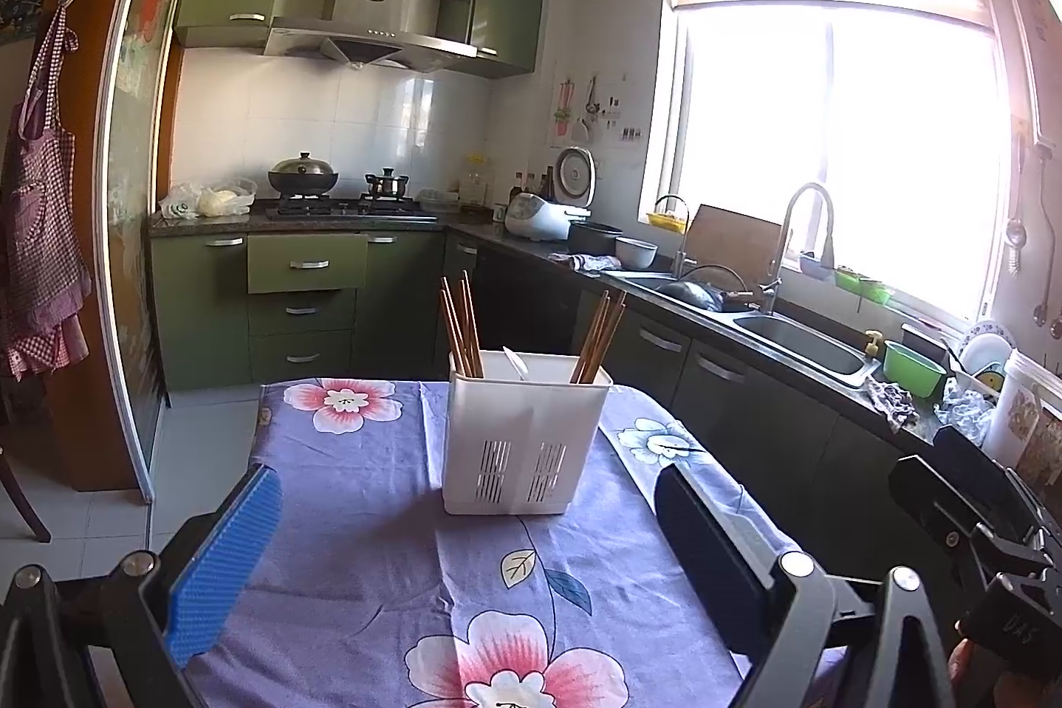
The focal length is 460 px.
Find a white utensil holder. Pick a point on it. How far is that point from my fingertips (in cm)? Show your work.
Where the fingertips would meet: pixel (466, 461), depth ≈ 13.1 cm
White utensil holder: pixel (518, 441), depth ≈ 40.5 cm
Forward = object depth − fingertip depth = 40.5 − 13.1 = 27.4 cm
Right of the fingertips ≈ 4.6 cm
Down from the fingertips ≈ 5.4 cm
Distance = √(forward² + right² + down²) = √(27.4² + 4.6² + 5.4²) = 28.3 cm
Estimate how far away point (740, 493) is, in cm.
48.8
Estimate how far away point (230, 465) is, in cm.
145.9
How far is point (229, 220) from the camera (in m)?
1.591
